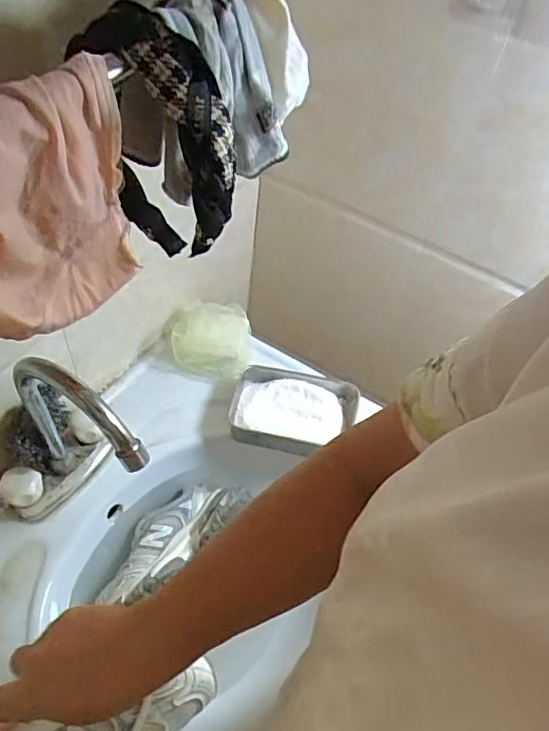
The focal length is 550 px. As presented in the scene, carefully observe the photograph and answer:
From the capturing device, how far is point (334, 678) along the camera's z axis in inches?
8.51

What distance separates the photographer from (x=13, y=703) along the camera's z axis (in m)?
0.334

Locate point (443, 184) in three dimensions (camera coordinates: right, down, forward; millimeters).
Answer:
(184, -195, 655)

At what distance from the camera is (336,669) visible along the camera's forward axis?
218mm

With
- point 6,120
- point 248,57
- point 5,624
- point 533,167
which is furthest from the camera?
point 533,167

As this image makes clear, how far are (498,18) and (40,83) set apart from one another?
0.400m

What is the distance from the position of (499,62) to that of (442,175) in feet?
0.437

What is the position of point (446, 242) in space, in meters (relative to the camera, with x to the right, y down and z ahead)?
(0.196, -0.137, 0.675)

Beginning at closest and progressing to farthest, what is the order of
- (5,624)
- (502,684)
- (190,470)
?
(502,684) → (5,624) → (190,470)

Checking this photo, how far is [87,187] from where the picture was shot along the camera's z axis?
13.46 inches

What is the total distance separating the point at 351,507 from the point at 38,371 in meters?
0.268

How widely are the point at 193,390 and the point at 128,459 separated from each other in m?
0.275

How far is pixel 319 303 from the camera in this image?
2.856ft

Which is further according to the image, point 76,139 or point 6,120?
point 76,139

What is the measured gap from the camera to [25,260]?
12.91 inches

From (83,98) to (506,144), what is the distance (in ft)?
1.347

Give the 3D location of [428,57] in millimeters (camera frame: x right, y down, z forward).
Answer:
(152, -304, 609)

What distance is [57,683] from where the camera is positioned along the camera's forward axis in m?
0.327

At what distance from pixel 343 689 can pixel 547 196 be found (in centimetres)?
53.6

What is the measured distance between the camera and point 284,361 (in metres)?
0.721

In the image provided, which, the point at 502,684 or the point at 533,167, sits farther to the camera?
the point at 533,167

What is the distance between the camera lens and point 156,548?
1.938 ft
